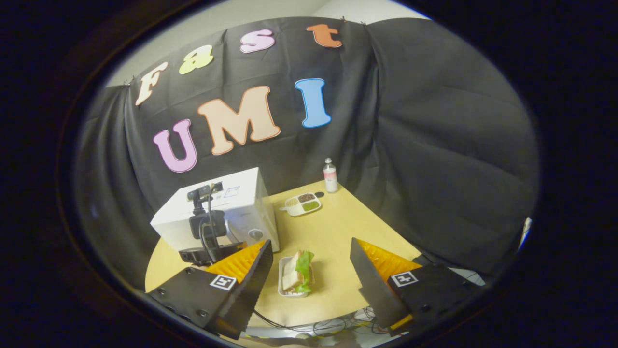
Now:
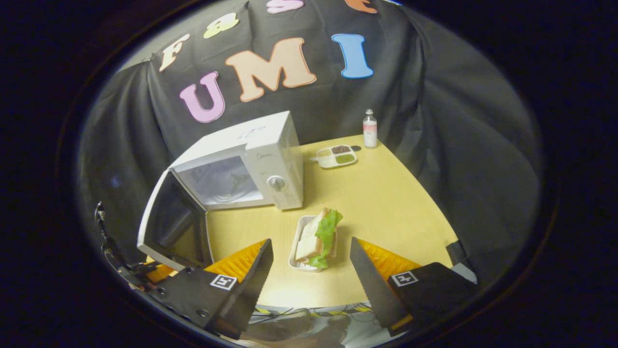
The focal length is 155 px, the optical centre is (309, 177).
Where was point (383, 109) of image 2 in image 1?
[341, 154]
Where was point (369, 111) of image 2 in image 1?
[327, 160]
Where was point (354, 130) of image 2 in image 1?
[317, 176]
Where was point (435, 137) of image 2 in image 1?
[392, 170]
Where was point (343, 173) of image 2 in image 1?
[310, 219]
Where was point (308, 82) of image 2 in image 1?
[273, 135]
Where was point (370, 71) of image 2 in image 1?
[328, 118]
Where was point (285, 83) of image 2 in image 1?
[252, 137]
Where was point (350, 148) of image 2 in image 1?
[314, 195]
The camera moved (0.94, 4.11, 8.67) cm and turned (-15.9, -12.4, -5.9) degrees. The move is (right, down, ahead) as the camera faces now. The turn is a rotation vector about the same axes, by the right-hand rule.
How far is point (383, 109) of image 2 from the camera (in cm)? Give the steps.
Match in image 1: (341, 154)
Lens distortion: too large to triangulate
Depth ≈ 66.2 cm
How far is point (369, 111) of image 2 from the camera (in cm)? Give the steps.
Match in image 1: (327, 160)
Lens distortion: too large to triangulate
Depth ≈ 55.4 cm
